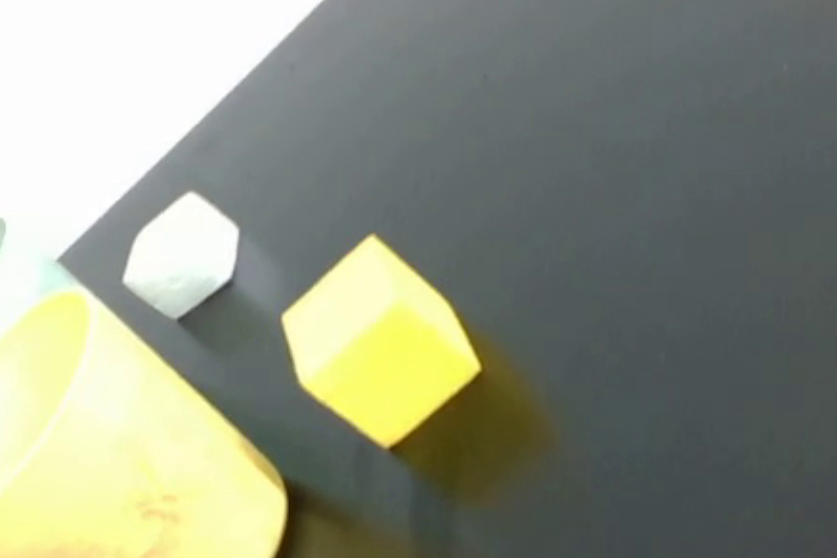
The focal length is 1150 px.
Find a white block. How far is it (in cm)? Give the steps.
Position in the image: (184, 251)
Edge pixels: (141, 299), (224, 217)
Apparent span = √((224 − 141)² + (299 − 217)²) = 117 px
Actual span ≈ 4.8 cm
Depth = focal length × actual span ÷ apparent span = 1150 × 4.8 ÷ 117 = 47.2 cm
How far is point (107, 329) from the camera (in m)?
0.30
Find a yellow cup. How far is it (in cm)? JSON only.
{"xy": [100, 471], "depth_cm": 28.8}
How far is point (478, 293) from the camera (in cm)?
33.6
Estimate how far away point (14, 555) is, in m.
0.29
